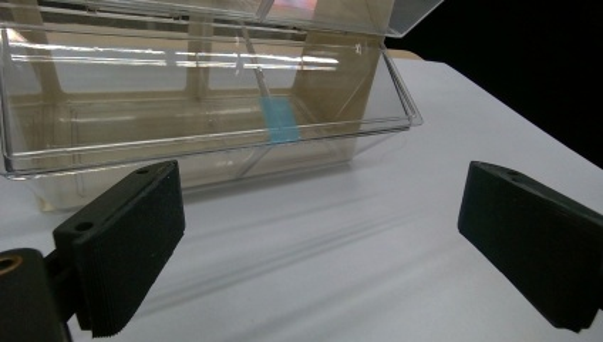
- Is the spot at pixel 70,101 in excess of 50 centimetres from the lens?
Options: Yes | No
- No
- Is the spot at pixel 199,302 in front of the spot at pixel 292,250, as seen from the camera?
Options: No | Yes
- Yes
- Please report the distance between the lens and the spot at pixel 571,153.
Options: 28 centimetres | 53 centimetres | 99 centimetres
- 53 centimetres
